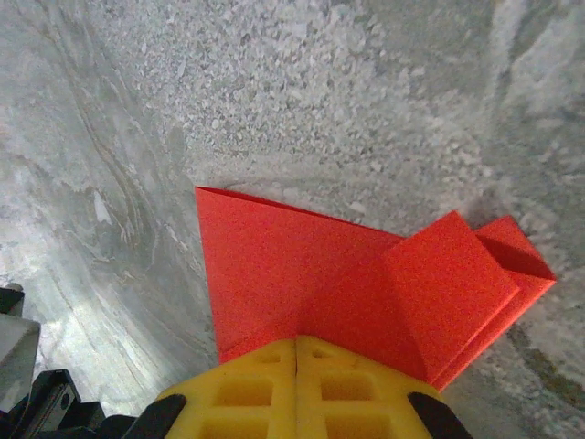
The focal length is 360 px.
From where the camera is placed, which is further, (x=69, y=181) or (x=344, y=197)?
(x=69, y=181)

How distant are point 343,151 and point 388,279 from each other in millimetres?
26

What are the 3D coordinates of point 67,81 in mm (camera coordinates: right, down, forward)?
(-111, -68, 173)

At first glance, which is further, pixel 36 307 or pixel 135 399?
pixel 36 307

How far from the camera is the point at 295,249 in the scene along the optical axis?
0.278 feet

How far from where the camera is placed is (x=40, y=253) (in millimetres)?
367

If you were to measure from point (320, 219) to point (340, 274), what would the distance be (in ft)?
0.042

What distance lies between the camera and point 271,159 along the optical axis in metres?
0.085

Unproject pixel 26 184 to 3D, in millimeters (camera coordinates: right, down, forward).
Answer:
(-244, -32, 322)

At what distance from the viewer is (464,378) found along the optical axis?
6.4 cm

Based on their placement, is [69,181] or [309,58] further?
[69,181]

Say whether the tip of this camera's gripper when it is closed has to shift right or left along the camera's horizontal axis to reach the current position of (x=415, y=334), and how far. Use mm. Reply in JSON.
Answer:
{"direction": "right", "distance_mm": 22}

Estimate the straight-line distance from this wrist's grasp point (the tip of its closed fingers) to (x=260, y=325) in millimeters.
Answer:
14

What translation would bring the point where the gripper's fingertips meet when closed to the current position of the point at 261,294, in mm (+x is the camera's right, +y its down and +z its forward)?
(-10, -15, 5)

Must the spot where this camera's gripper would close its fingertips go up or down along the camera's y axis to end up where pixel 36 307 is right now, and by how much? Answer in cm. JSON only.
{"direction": "down", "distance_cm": 9.4}

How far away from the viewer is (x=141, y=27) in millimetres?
111

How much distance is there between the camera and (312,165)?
76 mm

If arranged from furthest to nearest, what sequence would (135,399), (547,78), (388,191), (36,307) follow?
(36,307) > (135,399) > (388,191) > (547,78)

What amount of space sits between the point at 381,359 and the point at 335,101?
0.053m

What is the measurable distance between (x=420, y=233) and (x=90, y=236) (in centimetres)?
20.8

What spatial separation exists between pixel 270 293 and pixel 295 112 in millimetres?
47

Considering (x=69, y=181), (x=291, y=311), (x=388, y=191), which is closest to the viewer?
(x=388, y=191)

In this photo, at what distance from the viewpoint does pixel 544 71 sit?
4.5cm

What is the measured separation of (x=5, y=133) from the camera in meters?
0.327

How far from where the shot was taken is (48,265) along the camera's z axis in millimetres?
348

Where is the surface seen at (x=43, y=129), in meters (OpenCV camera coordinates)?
(-0.161, -0.058, 0.227)

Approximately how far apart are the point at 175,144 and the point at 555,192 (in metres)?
0.102
